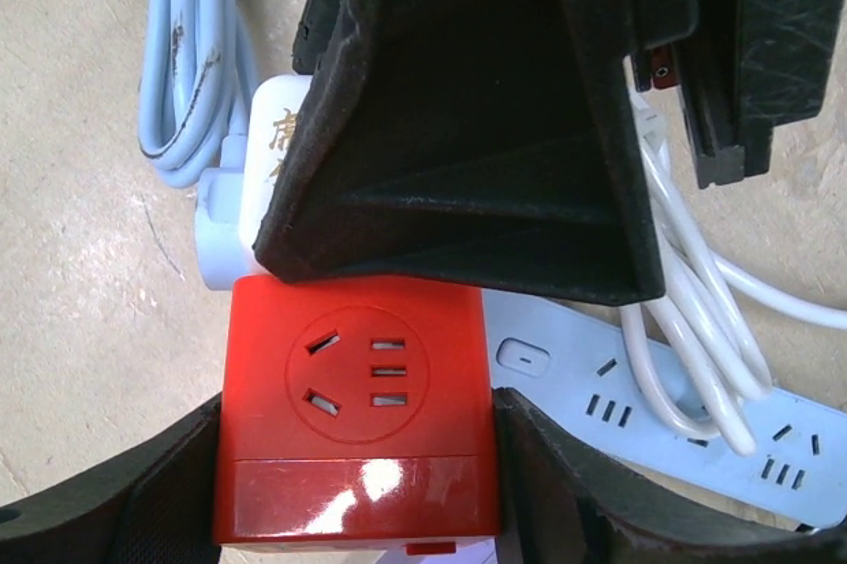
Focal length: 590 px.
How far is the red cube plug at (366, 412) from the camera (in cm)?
12.5
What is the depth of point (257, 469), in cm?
11.8
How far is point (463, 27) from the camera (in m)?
0.07
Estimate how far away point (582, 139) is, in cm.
8.5
